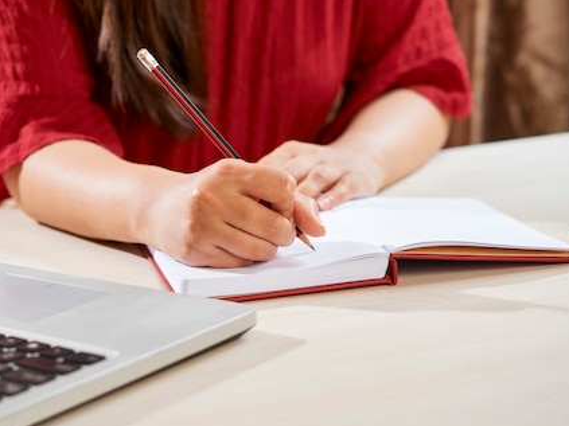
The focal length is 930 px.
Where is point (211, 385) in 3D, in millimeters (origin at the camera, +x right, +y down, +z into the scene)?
(-44, 104, 561)

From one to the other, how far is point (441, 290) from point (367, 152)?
1.21 ft

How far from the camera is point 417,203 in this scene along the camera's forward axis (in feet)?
3.03

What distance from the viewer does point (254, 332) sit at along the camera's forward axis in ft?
2.12

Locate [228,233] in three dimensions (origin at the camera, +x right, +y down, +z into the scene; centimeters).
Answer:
(-4, 2, 74)

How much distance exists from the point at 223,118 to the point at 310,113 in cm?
13

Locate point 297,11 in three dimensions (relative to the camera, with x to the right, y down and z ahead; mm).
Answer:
(18, -277, 1273)

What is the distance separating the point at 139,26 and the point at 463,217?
1.57 feet

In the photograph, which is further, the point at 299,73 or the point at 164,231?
the point at 299,73

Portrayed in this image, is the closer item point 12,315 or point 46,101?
point 12,315

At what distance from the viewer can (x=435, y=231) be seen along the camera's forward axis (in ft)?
2.61

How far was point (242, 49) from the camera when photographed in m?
1.26

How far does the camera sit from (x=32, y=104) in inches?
40.8

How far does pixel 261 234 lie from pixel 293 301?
66 mm

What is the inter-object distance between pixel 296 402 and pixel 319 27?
0.85 metres

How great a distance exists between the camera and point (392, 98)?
1.25 m

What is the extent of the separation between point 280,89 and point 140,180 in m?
0.49

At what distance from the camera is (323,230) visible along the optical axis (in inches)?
30.4

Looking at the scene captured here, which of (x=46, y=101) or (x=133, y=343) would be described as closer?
(x=133, y=343)

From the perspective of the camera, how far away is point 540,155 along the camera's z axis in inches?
46.6

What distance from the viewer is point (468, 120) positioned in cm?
199

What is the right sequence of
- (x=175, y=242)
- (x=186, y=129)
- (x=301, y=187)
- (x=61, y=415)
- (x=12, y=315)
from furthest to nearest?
(x=186, y=129)
(x=301, y=187)
(x=175, y=242)
(x=12, y=315)
(x=61, y=415)

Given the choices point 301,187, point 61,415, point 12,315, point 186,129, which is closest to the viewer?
point 61,415
